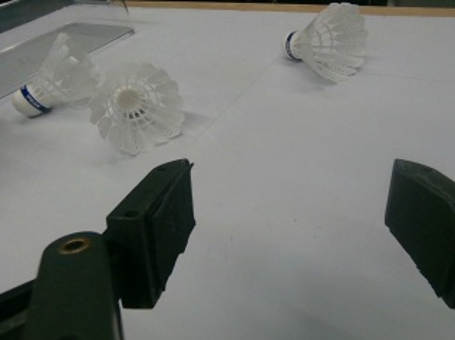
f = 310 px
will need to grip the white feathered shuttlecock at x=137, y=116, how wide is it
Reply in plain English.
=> From the image, the width of the white feathered shuttlecock at x=137, y=116 is estimated at 6.0 centimeters.
